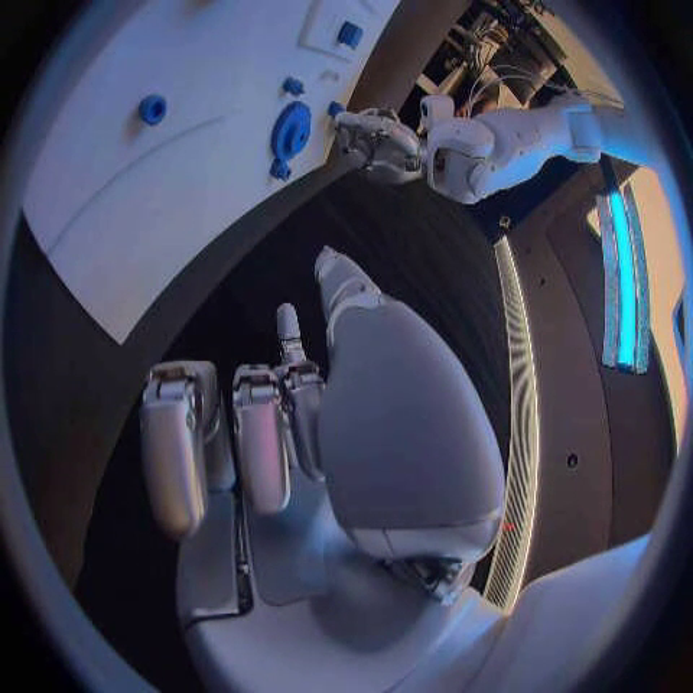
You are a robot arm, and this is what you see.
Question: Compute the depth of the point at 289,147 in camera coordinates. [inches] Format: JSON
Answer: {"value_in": 7.0}

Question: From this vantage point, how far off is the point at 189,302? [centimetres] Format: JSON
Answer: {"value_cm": 21.2}

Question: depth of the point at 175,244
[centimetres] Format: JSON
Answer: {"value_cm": 13.4}

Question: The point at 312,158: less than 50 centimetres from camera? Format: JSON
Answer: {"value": true}

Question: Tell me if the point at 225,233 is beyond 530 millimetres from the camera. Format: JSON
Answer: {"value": false}

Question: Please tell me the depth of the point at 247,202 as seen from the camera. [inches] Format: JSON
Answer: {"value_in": 8.0}

